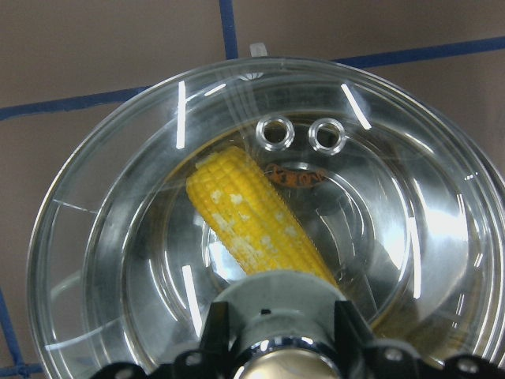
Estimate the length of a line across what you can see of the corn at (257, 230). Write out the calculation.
Physical size ≈ 4.7 cm
Edge pixels: (229, 251), (288, 208)
Size in pixels = √((288 - 229)² + (251 - 208)²) = 73 px
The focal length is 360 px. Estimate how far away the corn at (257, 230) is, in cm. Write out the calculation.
Distance = focal length · physical size / size in pixels = 360 · 4.7 / 73 = 23.2 cm
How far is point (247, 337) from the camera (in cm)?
13.6
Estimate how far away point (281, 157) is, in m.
0.247
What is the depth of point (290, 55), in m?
0.295
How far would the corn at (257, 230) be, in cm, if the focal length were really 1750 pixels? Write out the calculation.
Distance = focal length · physical size / size in pixels = 1750 · 4.7 / 73 = 112.7 cm
